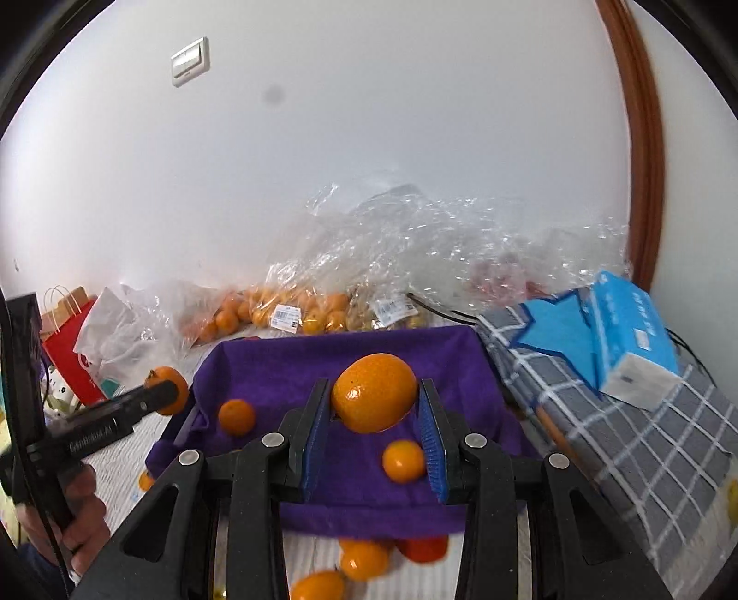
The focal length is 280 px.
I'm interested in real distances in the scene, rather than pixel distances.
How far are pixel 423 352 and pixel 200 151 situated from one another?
1.663ft

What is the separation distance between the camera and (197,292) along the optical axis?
0.380 m

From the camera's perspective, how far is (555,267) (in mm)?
375

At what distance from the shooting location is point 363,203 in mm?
411

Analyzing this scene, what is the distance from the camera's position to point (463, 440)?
0.077 m

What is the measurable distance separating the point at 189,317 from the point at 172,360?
0.096 m

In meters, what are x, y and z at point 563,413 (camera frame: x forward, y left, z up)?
(0.175, -0.147, -0.077)

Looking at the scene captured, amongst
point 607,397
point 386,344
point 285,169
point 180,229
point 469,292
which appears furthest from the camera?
point 180,229

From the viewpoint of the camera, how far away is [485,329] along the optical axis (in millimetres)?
278

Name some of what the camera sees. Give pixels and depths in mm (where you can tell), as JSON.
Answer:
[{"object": "orange", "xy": [375, 393], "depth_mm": 102}, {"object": "crumpled clear plastic bags", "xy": [415, 240]}]

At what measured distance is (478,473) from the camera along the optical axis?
0.207 feet

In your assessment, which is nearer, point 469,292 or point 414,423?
point 414,423

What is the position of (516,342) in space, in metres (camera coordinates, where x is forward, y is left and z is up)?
(0.245, -0.135, -0.026)

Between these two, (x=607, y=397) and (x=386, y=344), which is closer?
(x=607, y=397)

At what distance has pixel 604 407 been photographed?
17.8cm

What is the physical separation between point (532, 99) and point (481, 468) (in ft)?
1.625

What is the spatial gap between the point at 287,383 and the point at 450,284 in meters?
0.246

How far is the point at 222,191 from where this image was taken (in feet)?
1.382
